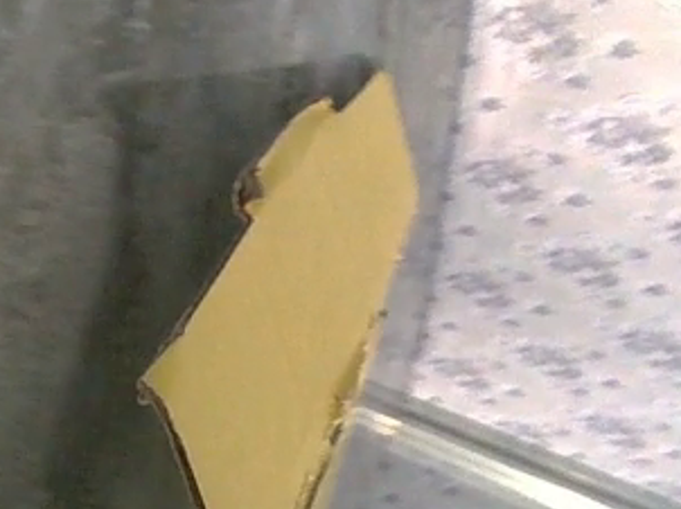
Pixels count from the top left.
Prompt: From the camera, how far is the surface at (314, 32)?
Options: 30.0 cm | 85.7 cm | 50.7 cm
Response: 30.0 cm

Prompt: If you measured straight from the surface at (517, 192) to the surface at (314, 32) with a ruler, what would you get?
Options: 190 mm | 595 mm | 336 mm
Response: 336 mm

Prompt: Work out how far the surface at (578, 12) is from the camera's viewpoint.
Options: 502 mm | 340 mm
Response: 502 mm

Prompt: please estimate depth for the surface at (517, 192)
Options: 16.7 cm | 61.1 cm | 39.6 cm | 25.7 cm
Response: 61.1 cm

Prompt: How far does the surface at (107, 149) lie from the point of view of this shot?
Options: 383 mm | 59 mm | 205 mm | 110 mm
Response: 205 mm

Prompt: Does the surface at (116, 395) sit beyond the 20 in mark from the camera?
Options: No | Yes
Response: No

